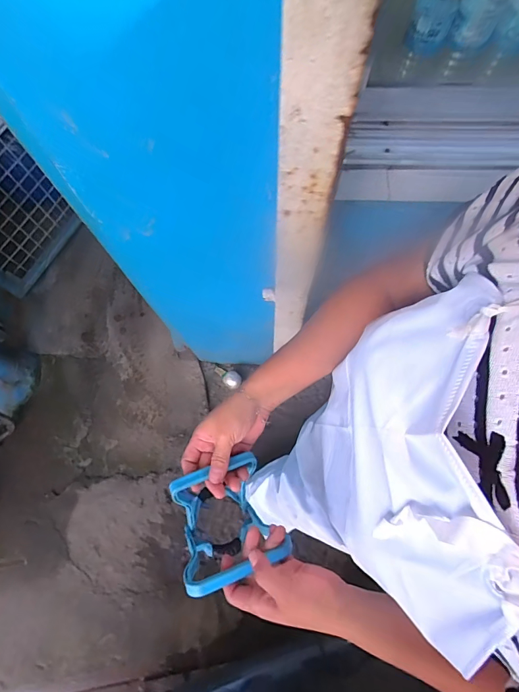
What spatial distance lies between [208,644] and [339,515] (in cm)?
120.3

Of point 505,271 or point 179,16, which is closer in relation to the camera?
point 505,271

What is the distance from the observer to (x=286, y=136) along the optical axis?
336 mm

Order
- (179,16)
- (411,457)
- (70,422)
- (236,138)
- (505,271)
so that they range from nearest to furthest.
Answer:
(505,271)
(411,457)
(179,16)
(236,138)
(70,422)

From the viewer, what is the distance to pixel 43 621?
125.8cm

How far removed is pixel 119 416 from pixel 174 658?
0.829 meters

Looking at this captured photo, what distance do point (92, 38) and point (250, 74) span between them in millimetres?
149

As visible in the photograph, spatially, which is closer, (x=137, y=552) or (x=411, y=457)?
(x=411, y=457)

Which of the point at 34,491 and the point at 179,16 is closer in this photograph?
the point at 179,16

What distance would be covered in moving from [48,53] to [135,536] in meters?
1.392

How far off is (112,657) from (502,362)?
157.4cm

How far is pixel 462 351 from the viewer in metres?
0.228

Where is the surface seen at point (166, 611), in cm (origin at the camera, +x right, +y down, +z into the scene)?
(-31.4, 89.6, 124.7)

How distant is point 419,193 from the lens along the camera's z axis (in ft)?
2.056

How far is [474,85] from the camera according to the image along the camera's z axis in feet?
1.902

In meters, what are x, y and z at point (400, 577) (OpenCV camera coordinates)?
(0.104, 0.171, 0.274)

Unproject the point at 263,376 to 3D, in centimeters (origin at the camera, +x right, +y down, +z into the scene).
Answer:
(0.4, 3.8, 45.4)

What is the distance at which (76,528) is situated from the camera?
4.427ft

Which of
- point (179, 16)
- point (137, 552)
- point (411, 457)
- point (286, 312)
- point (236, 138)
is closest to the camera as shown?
point (411, 457)

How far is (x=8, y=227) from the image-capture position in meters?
1.312

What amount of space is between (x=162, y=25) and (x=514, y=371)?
0.394 meters

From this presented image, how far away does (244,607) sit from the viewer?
379 mm

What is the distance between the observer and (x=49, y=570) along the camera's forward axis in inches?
51.38
